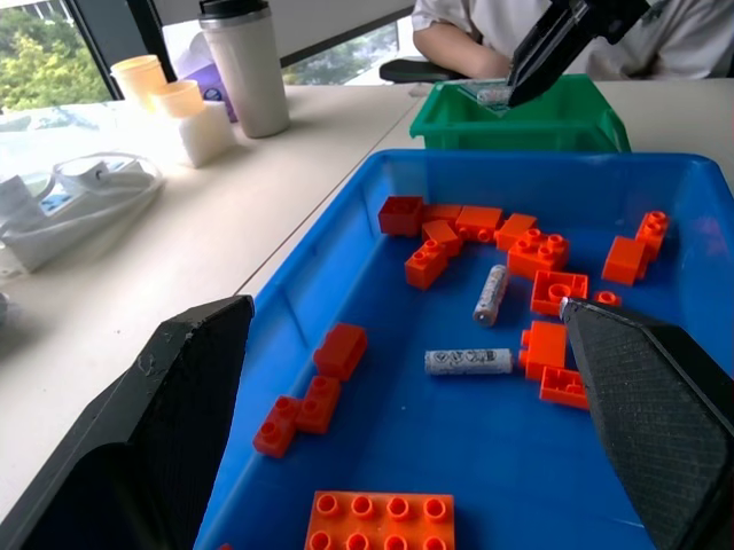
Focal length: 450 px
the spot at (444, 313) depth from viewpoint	288 mm
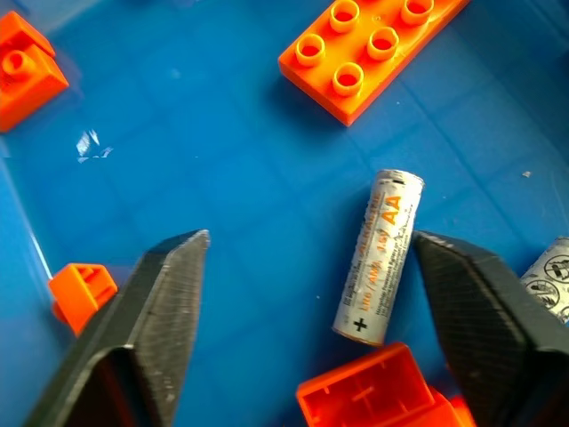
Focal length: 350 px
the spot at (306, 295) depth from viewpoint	108 mm
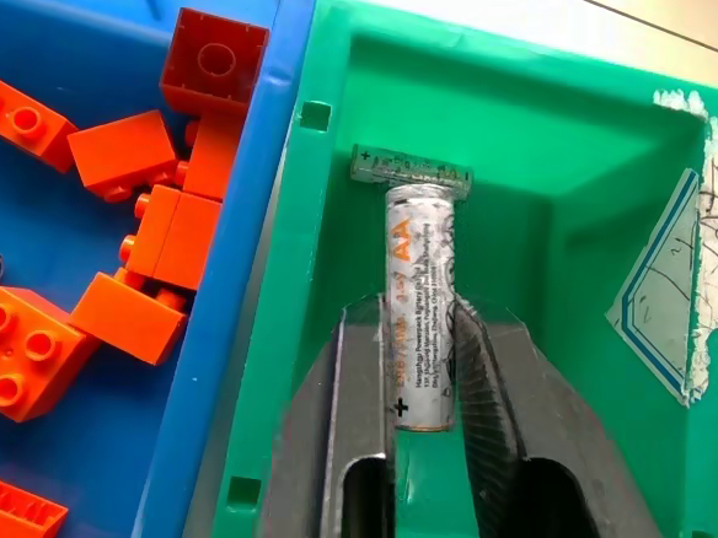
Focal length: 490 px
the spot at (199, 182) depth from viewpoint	165 mm
